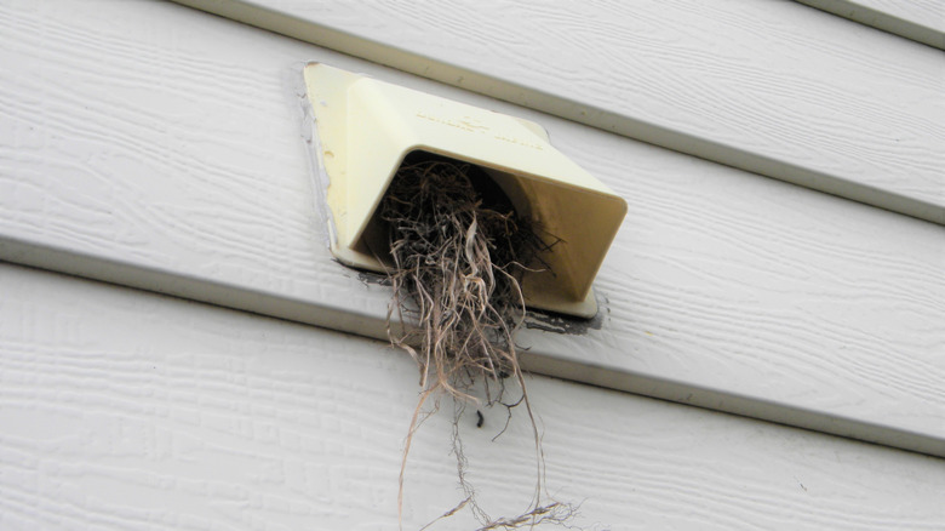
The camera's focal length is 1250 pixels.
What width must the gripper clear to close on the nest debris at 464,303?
~94mm.
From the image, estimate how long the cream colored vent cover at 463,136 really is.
~198mm.
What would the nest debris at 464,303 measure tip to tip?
~223mm.
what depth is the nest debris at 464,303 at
~705mm.
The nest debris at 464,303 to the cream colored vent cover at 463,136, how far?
~96mm.
